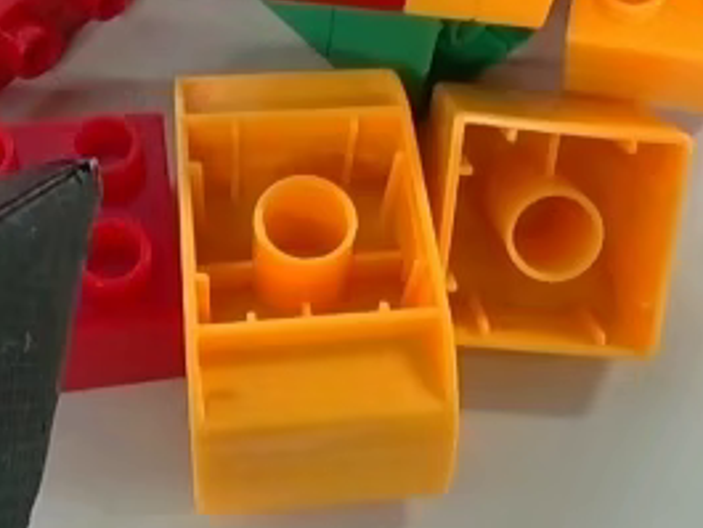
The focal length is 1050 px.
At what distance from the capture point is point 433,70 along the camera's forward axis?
0.528 feet

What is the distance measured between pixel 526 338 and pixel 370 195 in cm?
3.0

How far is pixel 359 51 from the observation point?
0.156 meters

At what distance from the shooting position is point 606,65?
14.3 cm

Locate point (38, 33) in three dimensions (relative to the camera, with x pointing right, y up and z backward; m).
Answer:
(-0.051, 0.038, -0.168)

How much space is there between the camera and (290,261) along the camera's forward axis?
0.132m

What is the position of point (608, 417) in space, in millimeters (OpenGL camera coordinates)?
(39, -23, -160)

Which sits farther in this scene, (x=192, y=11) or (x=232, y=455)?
(x=192, y=11)

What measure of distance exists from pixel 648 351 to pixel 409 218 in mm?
39

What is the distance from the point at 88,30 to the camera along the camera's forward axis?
18.5 cm

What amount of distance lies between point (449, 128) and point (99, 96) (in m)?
0.067

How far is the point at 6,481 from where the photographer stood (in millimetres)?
81

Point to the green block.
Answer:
(396,41)

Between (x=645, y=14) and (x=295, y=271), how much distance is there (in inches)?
2.35

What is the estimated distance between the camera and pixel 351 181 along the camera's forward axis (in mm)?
149

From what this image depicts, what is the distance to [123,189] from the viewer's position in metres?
0.147

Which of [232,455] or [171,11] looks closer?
[232,455]
